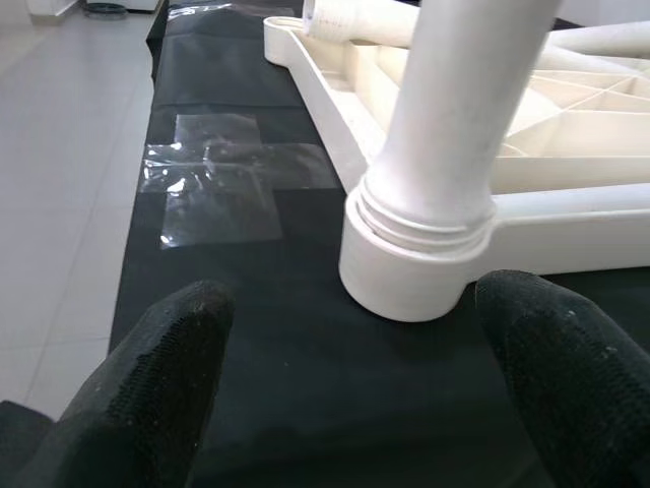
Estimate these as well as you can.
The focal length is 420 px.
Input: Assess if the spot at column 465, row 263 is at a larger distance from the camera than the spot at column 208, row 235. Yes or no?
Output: No.
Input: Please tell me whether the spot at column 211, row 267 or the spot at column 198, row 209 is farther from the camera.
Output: Probably the spot at column 198, row 209.
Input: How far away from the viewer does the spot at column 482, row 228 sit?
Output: Estimated at 0.150 meters.
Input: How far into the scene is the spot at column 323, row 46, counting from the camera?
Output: It's about 0.390 meters away.
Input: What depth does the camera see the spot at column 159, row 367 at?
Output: Maybe 0.067 meters.
